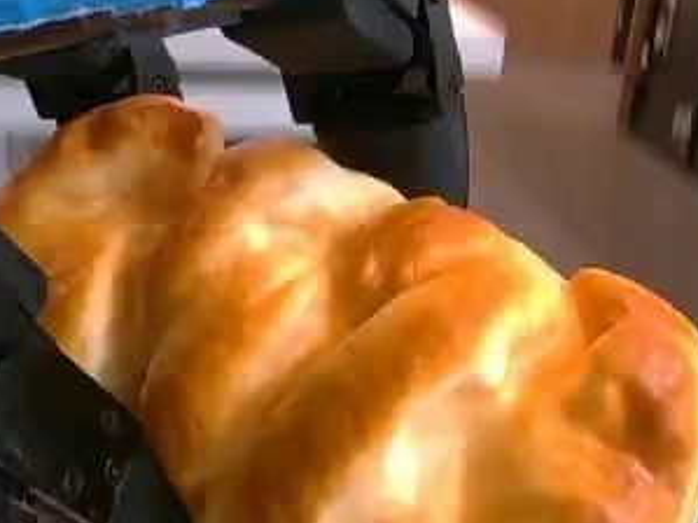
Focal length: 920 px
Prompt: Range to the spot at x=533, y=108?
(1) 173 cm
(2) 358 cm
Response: 2

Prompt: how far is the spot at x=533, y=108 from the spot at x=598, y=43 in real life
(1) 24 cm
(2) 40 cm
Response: 2

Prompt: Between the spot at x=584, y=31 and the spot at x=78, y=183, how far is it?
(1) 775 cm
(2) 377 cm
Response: 2

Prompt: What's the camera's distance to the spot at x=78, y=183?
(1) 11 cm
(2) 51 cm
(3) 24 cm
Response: 1

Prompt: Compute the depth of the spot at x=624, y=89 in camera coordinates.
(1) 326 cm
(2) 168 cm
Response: 1

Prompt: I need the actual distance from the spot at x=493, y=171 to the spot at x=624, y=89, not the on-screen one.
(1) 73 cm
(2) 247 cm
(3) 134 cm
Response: 1

